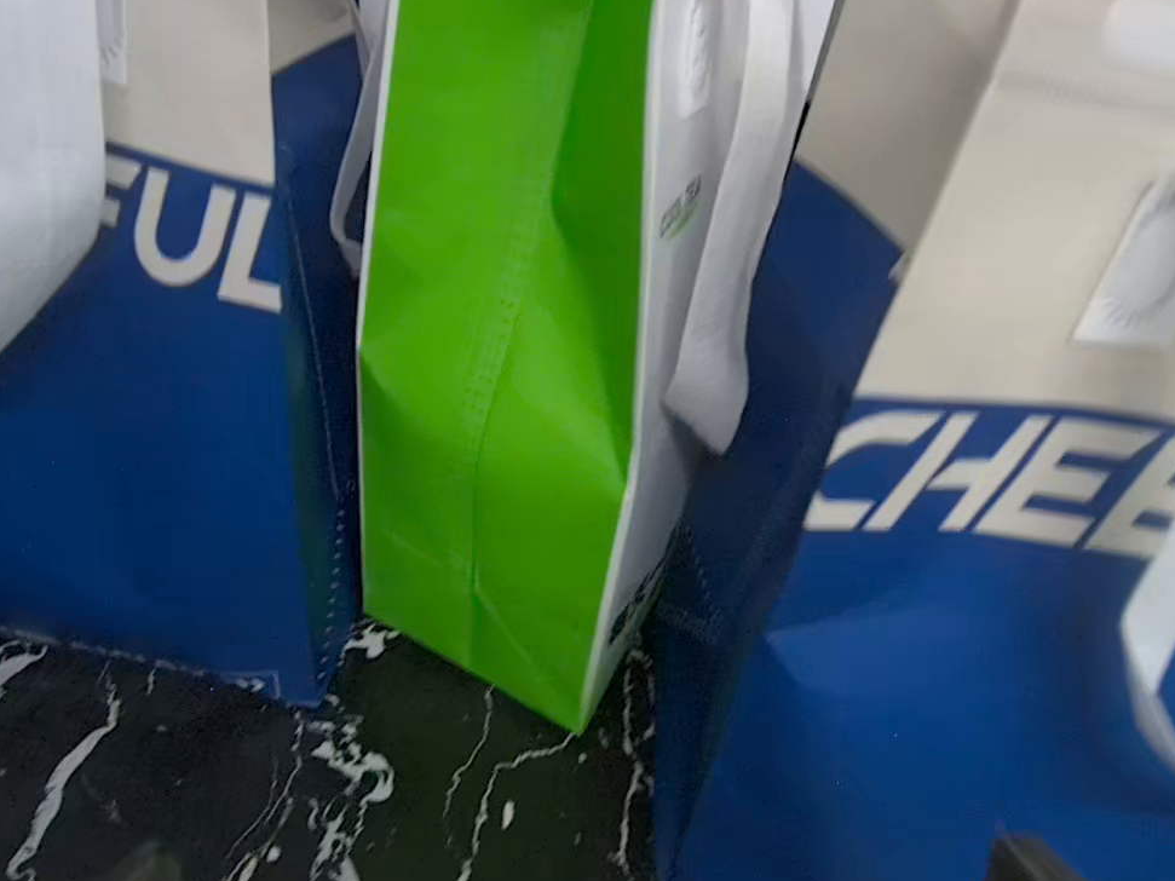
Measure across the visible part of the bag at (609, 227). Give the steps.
Physical span ≈ 10.2 cm
Edge pixels: (372, 199), (759, 245)
Span in the image = sqrt((759 - 372)^2 + (245 - 199)^2) = 390 px
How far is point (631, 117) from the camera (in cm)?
18.3
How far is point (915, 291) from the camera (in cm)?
14.5
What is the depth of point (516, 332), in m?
0.224
